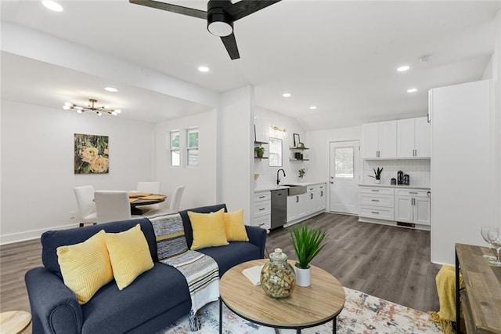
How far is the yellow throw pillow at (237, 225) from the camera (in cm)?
270.7
